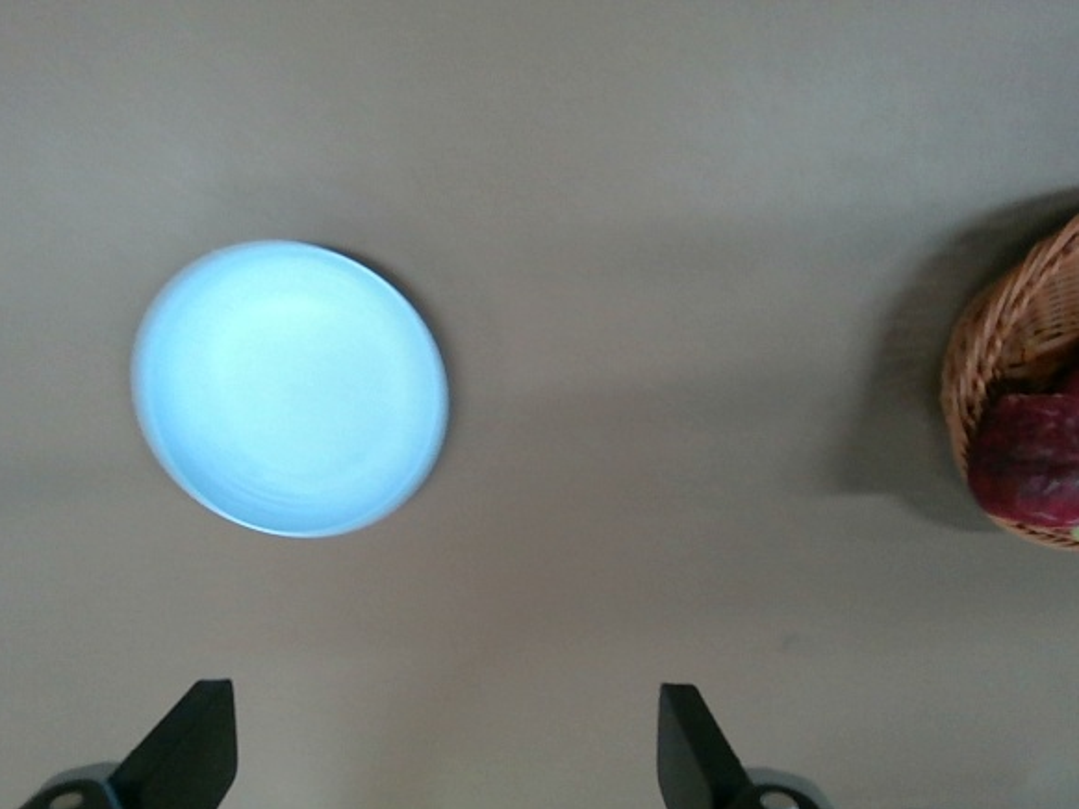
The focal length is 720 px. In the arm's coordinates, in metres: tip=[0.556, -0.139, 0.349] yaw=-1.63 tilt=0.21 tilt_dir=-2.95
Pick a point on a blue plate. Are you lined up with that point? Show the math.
Blue plate: at (290, 388)
Spot straight below the gripper: (448, 405)
Offset right in the image ≈ -0.108 m
Offset up in the image ≈ 0.012 m
Image right, in the arm's axes = (cos(yaw), sin(yaw)) = (cos(-1.63), sin(-1.63)) = (-0.059, -0.998)
Image up, in the arm's axes = (-sin(yaw), cos(yaw)) = (0.998, -0.059)
Move = offset right × image right + offset up × image up = -0.108 × (-0.059, -0.998) + 0.012 × (0.998, -0.059) = (0.018, 0.107) m
Goal = tip + move = (0.556, -0.139) + (0.018, 0.107) = (0.574, -0.032) m
Distance to move = √(0.018² + 0.107²) = 0.109 m
Lined up (within 0.02 m)? 0.109 ≥ 0.02, so no
